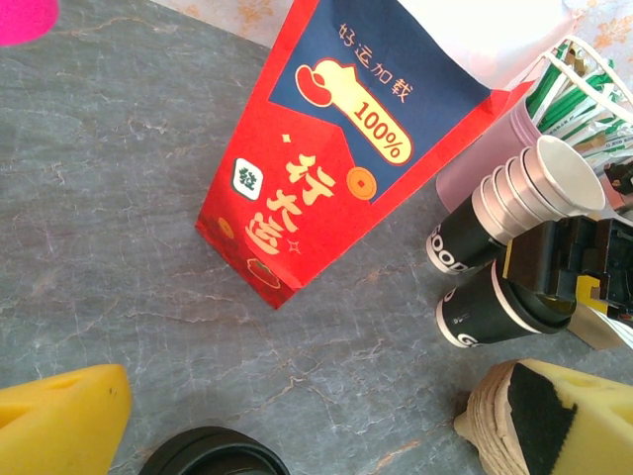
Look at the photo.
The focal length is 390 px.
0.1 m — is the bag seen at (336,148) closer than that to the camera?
no
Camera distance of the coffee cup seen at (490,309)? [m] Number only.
0.372
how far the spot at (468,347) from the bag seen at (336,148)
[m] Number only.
0.324
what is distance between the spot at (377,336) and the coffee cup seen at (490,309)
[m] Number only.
0.112
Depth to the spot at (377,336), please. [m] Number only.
0.396
